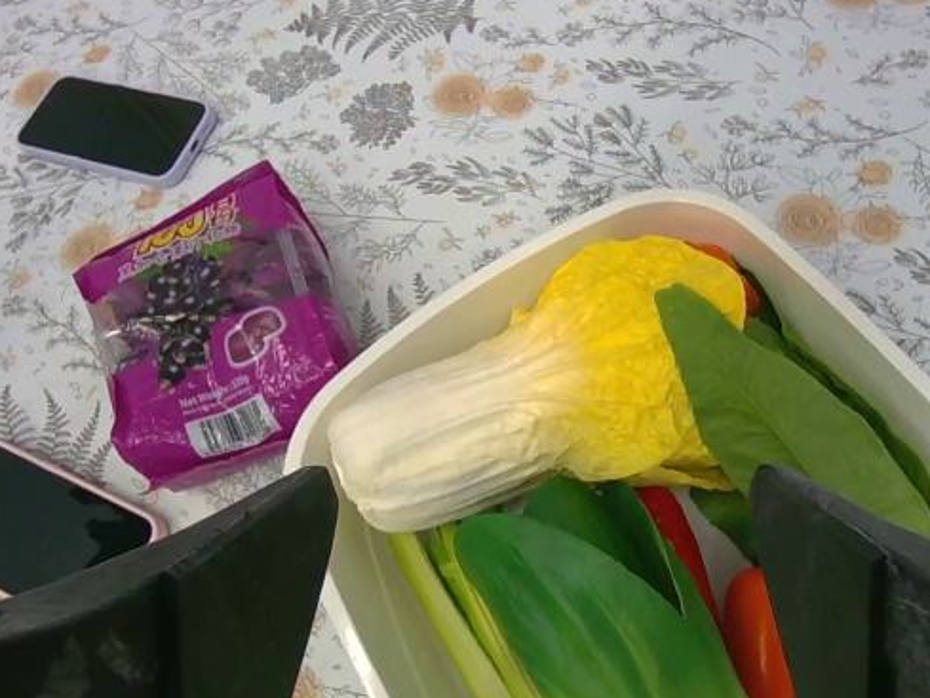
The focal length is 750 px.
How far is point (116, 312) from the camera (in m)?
0.412
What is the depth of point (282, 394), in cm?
39.6
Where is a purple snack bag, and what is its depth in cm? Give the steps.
Position in the image: (223, 326)
Edges: (112, 396), (329, 270)
Size in pixels = √((329 - 112)² + (396 - 270)²) = 251 px
Physical size ≈ 13.6 cm
Depth = focal length · physical size / size in pixels = 750 · 13.6 / 251 = 40.6 cm
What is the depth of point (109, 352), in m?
0.407
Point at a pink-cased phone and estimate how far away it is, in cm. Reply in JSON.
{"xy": [54, 468], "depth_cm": 44.9}
